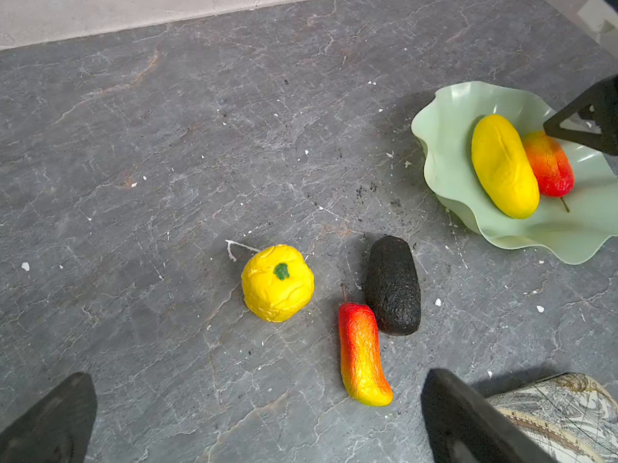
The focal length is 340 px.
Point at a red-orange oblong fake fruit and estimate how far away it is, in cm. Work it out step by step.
Location: (362, 375)
Edge pixels: (341, 359), (379, 350)
Apparent size = √((379 - 341)² + (359 - 350)²) = 39 px
Actual size ≈ 3.4 cm
Depth = focal length · actual size / apparent size = 340 · 3.4 / 39 = 29.6 cm
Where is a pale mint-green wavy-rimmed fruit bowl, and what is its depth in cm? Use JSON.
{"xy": [574, 233], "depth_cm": 35.0}
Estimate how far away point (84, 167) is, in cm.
39.7
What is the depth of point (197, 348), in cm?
31.4
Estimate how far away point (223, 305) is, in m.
0.335
